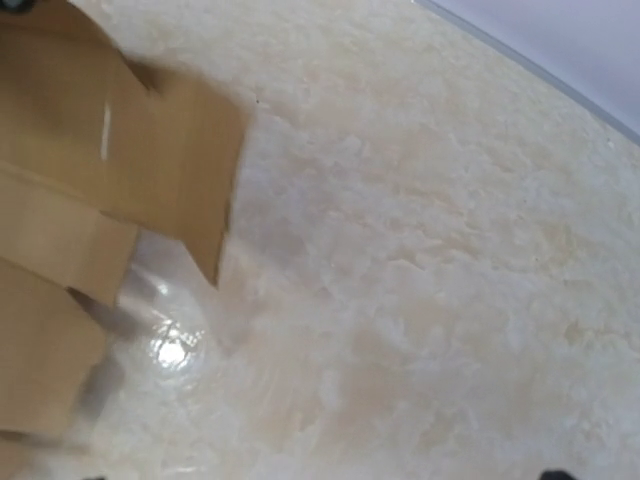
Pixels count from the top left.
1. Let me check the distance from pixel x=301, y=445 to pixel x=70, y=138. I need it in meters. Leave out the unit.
0.222
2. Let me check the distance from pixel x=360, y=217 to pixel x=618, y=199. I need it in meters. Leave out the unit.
0.249
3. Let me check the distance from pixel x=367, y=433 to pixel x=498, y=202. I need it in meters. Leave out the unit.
0.207
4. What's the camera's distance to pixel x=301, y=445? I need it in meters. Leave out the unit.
0.286
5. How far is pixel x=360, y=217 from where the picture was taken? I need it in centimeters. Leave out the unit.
36.0
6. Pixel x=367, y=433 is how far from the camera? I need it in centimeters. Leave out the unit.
29.6
